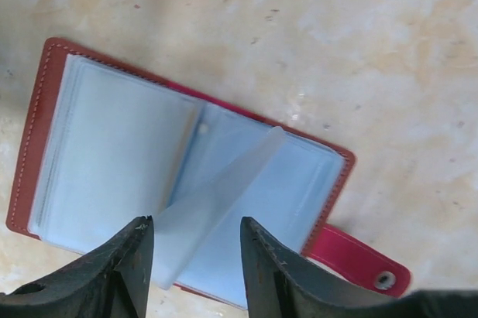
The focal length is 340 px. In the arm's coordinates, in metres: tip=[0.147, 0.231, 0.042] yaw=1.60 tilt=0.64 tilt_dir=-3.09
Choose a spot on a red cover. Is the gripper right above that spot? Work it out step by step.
Red cover: at (58, 48)
Spot straight below the gripper: (195, 206)
Offset right in the image ~ -0.065 m
Offset up in the image ~ 0.077 m
Image right, in the arm's axes = (cos(yaw), sin(yaw)) = (cos(1.60), sin(1.60)) = (-0.029, 1.000)
Image up, in the arm's axes = (-sin(yaw), cos(yaw)) = (-1.000, -0.029)
Move = offset right * image right + offset up * image up = -0.065 * (-0.029, 1.000) + 0.077 * (-1.000, -0.029) = (-0.075, -0.067) m
Goal = tip + move = (0.147, 0.231) + (-0.075, -0.067) = (0.072, 0.164) m
Distance to move = sqrt((-0.075)**2 + (-0.067)**2) = 0.101 m
Lined up (within 0.02 m)? 0.101 >= 0.02, so no
